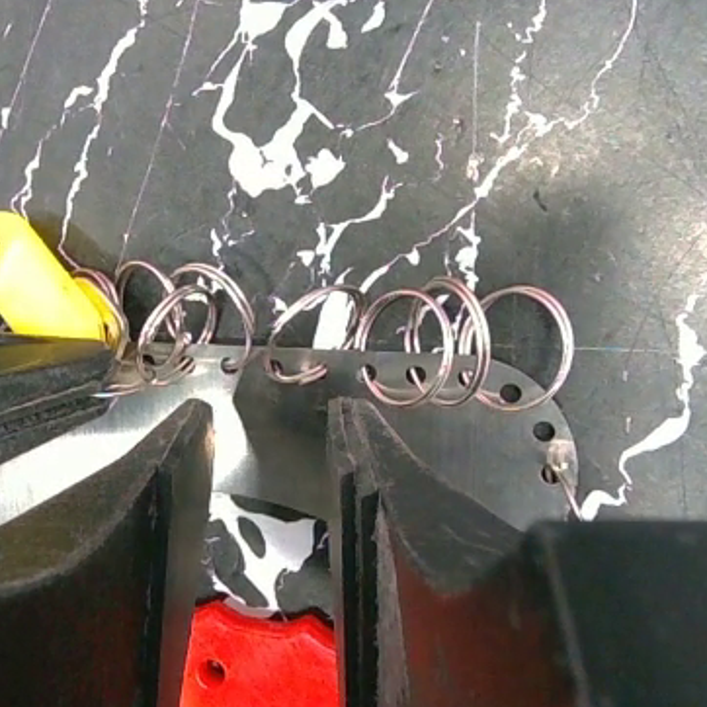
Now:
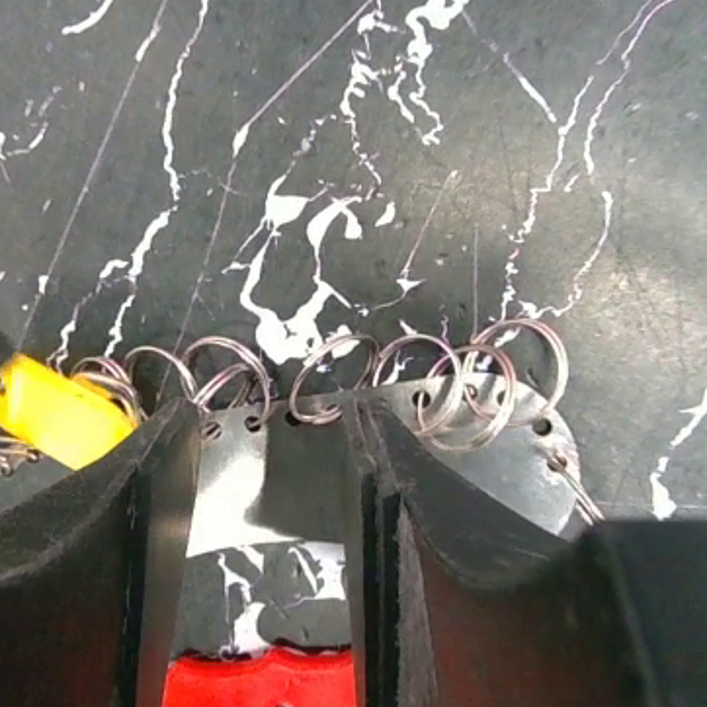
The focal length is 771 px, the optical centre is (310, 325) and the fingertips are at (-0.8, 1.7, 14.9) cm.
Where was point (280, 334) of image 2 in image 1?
[255, 163]
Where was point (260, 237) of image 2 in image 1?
[234, 51]
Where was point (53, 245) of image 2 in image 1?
[16, 73]
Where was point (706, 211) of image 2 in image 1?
out of view
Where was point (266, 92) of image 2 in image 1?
out of view
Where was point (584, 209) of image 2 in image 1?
out of view
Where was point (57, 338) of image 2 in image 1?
[21, 177]
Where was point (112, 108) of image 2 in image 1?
out of view
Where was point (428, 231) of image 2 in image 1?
[421, 35]
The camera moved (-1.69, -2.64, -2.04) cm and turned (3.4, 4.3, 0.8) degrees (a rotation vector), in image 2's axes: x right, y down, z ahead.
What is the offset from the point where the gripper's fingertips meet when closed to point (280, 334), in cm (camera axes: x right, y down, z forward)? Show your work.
Match in image 1: (255, 163)
Lens distortion: small
Corrected for the turn = (255, 163) rotated by (-3.4, -4.3, -0.8) degrees = (195, 210)
Shift in y = 210 - 334 = -124 px
Pixels from centre = 210 - 325 = -115 px
Depth = (focal length * move down - pixels from centre * move ahead) / shift = (771 * (-2.64) - (-115) * (-2.04)) / (-124) = (-2035.44 - 234.6) / (-124) = -2270.04 / (-124) = 18.3 cm
Right of the camera = (x - centre x) * depth / focal length = (280 - 310) * 18.3 / 771 = -0.7 cm
Down from the camera = (y - centre y) * depth / focal length = (334 - 325) * 18.3 / 771 = 0.2 cm
From the fingertips = (right, down, depth) - fingertips = (-0.7, 0.2, 18.3) - (-0.8, 1.7, 14.9) = (0.1, -1.5, 3.4) cm
Between the fingers? no
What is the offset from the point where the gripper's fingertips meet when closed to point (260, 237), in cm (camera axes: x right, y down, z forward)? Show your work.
Match in image 1: (234, 51)
Lens distortion: small
Corrected for the turn = (234, 51) rotated by (-3.4, -4.3, -0.8) degrees = (174, 100)
Shift in y = 100 - 237 = -137 px
Pixels from centre = 100 - 325 = -225 px
Depth = (focal length * move down - pixels from centre * move ahead) / shift = (771 * (-2.64) - (-225) * (-2.04)) / (-137) = (-2035.44 - 459) / (-137) = -2494.44 / (-137) = 18.2 cm
Right of the camera = (x - centre x) * depth / focal length = (260 - 310) * 18.2 / 771 = -1.2 cm
Down from the camera = (y - centre y) * depth / focal length = (237 - 325) * 18.2 / 771 = -2.1 cm
From the fingertips = (right, down, depth) - fingertips = (-1.2, -2.1, 18.2) - (-0.8, 1.7, 14.9) = (-0.4, -3.8, 3.3) cm
Between the fingers? no
